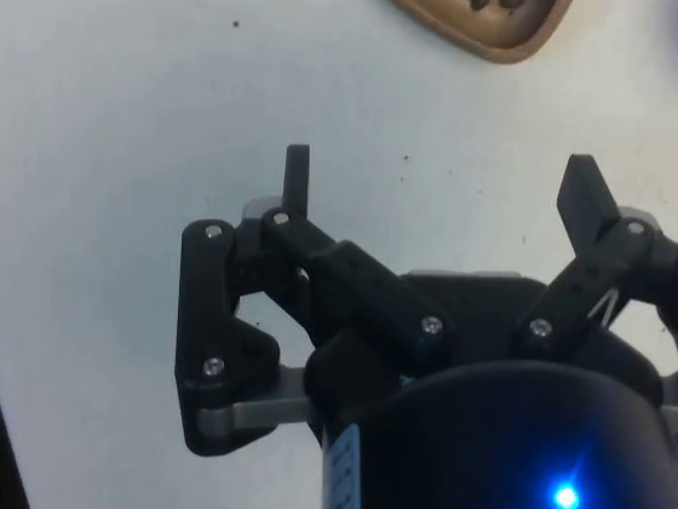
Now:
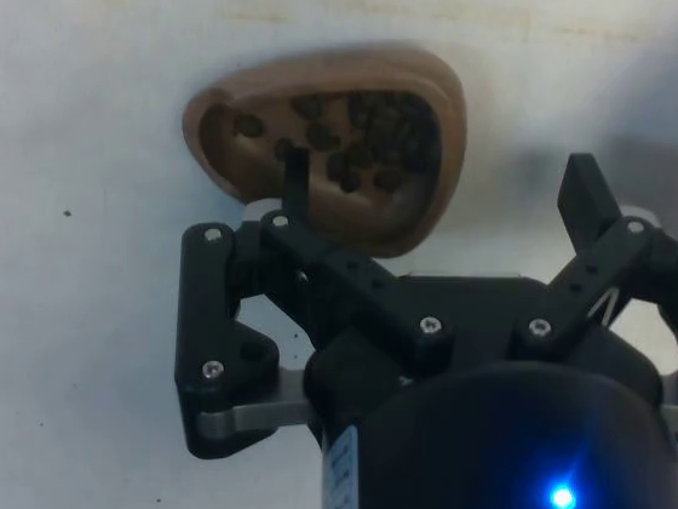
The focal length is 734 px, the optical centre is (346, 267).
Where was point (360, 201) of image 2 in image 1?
[485, 18]
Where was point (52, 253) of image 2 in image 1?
[214, 63]
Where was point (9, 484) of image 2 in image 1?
[128, 299]
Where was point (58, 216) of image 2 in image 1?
[226, 26]
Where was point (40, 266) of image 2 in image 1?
[201, 74]
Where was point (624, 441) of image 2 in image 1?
on the gripper
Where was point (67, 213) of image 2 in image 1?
[234, 24]
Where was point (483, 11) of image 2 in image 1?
out of view
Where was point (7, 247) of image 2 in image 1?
[177, 54]
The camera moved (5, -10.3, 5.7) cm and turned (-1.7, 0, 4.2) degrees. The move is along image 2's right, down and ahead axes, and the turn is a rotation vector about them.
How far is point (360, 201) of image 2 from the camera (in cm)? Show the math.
In image 1: (485, 18)
Lens distortion: small
Without the rotation = (485, 18) rotated by (1.7, 0, -4.2) degrees = (467, -16)
Disparity in y = -16 - 201 = -217 px
Pixels from centre = -16 - 267 = -283 px
Depth = (focal length · move down - pixels from centre · move ahead) / disparity = (734 · (-10.3) - (-283) · 5.7) / (-217) = (-7560.2 - (-1613.1)) / (-217) = -5947.1 / (-217) = 27.4 cm
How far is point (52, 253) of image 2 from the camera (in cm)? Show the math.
In image 1: (214, 63)
Lens distortion: small
Without the rotation = (214, 63) rotated by (1.7, 0, -4.2) degrees = (197, 50)
Disparity in y = 50 - 253 = -203 px
Pixels from centre = 50 - 267 = -217 px
Depth = (focal length · move down - pixels from centre · move ahead) / disparity = (734 · (-10.3) - (-217) · 5.7) / (-203) = (-7560.2 - (-1236.9)) / (-203) = -6323.3 / (-203) = 31.1 cm
